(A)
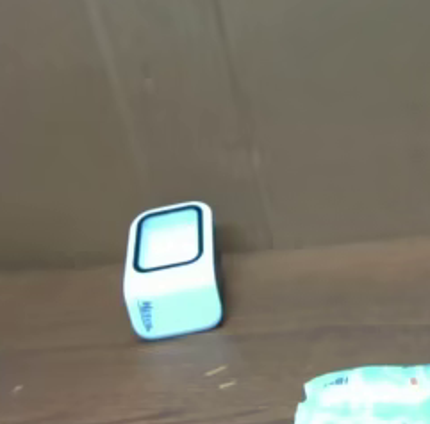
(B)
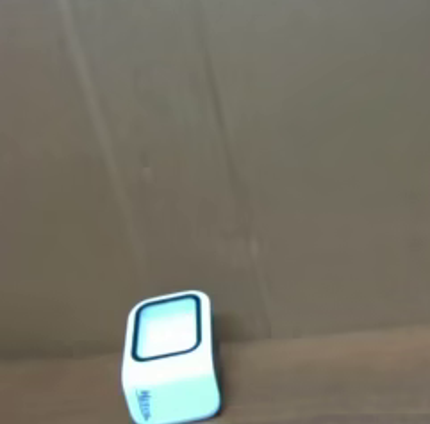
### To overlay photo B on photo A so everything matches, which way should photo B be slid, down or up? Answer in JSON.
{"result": "up"}

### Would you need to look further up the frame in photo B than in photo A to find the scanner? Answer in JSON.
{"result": "no"}

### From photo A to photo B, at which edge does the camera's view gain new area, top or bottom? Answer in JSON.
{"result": "top"}

